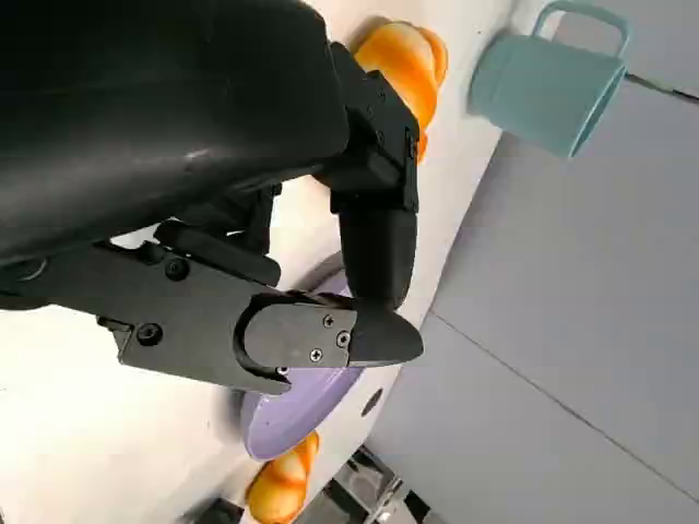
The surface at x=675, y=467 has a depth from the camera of 0.488 metres.
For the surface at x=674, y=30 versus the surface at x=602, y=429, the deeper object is the surface at x=602, y=429.
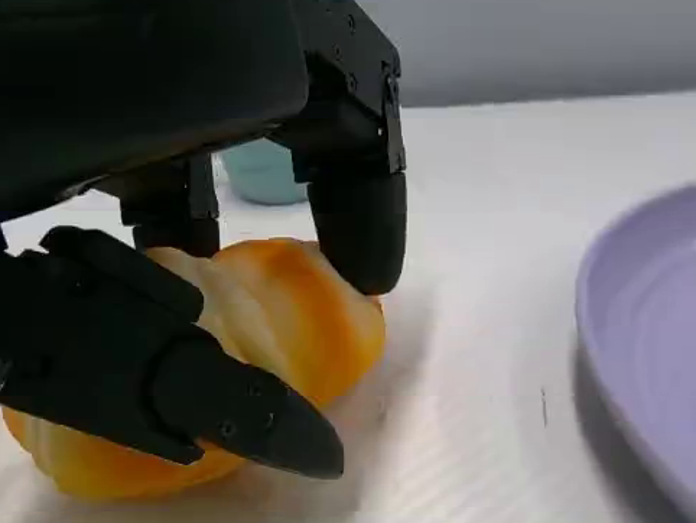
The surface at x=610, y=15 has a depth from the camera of 0.353 metres.
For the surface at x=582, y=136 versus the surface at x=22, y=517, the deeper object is the surface at x=582, y=136.
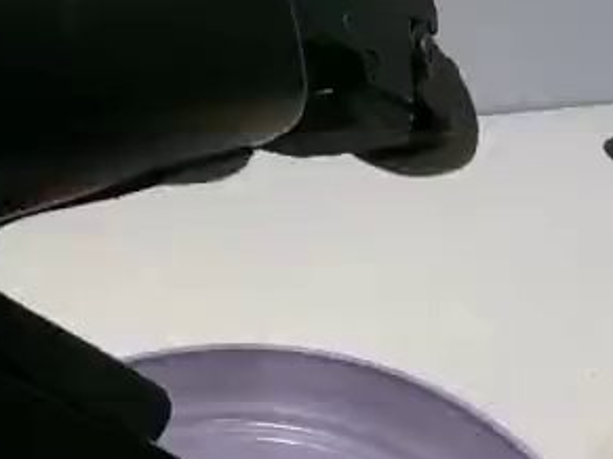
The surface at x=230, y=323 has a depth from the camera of 0.317 metres.
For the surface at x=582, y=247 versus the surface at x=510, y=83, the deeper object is the surface at x=510, y=83.
